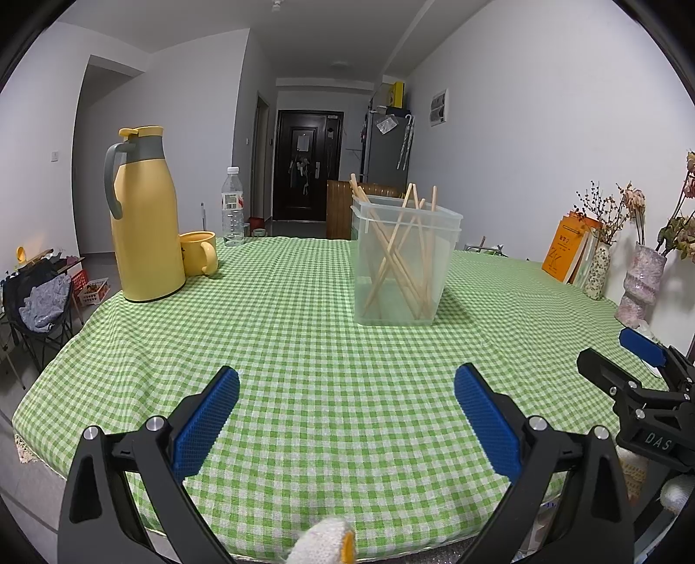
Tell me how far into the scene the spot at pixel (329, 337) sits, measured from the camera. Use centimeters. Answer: Its depth is about 35.8 centimeters.
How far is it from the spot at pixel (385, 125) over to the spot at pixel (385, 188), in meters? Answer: approx 1.919 meters
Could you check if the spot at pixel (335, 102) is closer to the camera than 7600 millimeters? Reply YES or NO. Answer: YES
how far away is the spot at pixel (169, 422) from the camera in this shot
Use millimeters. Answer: The camera is 65 millimeters from the spot at pixel (169, 422).
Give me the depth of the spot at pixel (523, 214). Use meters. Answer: Roughly 1.103 meters from the viewpoint.
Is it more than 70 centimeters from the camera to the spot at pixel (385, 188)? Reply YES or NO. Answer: YES
